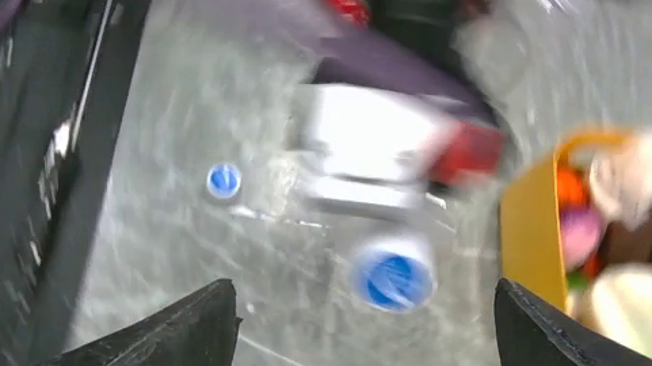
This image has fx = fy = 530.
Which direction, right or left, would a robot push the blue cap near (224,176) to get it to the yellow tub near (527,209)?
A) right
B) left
A
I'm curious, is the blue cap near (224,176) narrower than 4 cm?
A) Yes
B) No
A
